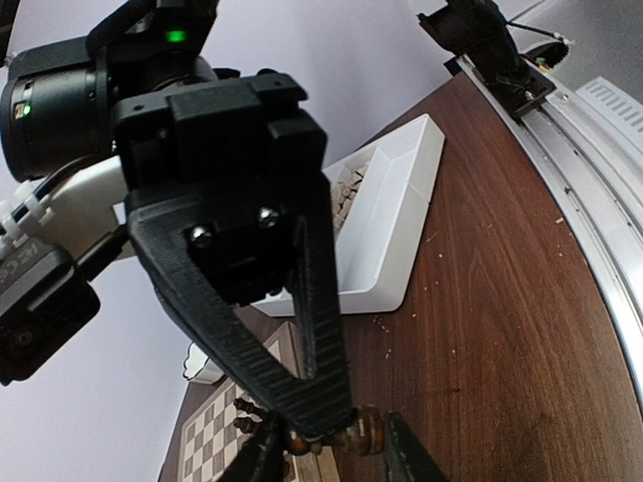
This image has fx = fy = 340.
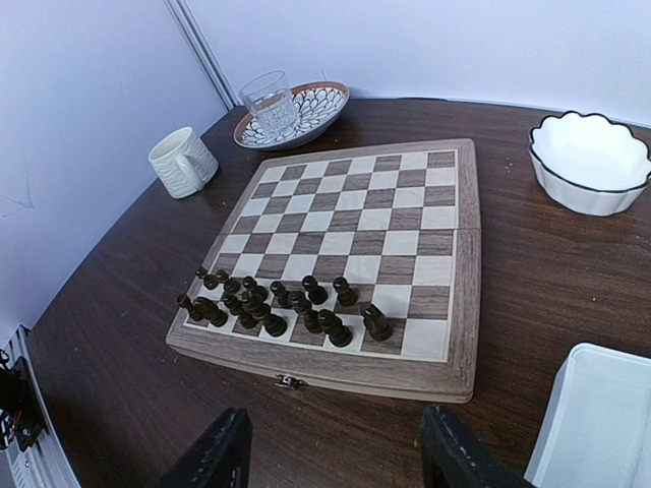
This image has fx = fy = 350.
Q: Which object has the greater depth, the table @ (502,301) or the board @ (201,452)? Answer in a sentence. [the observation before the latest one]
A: Seen from the camera, of the table @ (502,301) and the board @ (201,452) the further one is the board.
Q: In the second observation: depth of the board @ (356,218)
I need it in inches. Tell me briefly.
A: The depth at the board @ (356,218) is 13.4 inches.
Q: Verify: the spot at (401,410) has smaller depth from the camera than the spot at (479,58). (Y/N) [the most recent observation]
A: Y
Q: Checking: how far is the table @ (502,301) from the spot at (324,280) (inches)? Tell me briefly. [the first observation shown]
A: The table @ (502,301) and the spot at (324,280) are 7.5 inches apart.
